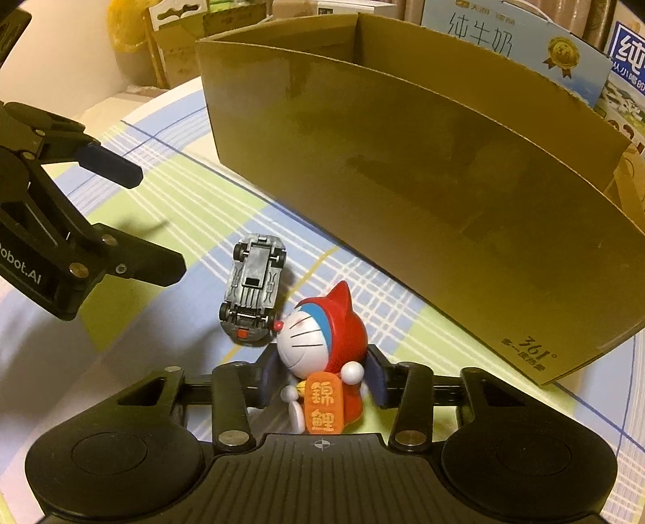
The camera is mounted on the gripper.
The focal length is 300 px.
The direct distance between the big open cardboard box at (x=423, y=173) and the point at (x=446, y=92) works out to 0.220 m.
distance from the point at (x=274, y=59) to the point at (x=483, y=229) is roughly 0.140 m
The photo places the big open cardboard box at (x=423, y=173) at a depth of 0.126 m.
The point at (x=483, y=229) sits 0.122 m from the camera.
